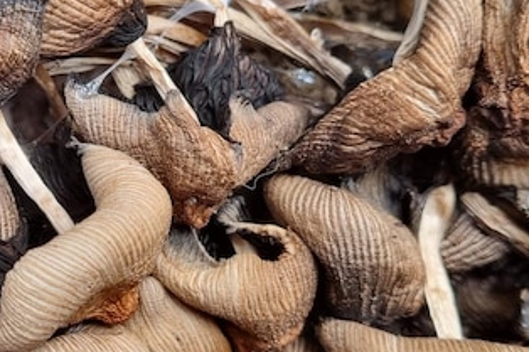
How far back from the lens is the shriveled mushroom cap seen at (187, 144)? Measure in meters. Answer in JSON.
Answer: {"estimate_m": 0.190}
